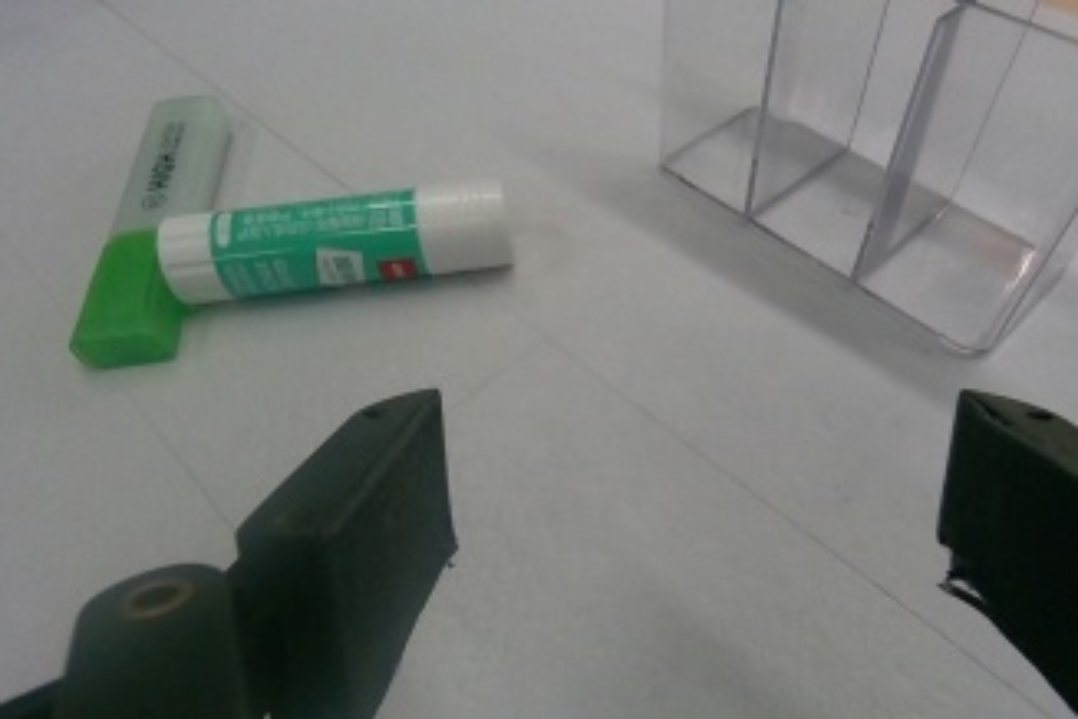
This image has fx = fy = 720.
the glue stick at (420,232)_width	2.3 centimeters
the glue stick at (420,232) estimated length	9.5 centimeters
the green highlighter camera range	19.3 centimeters
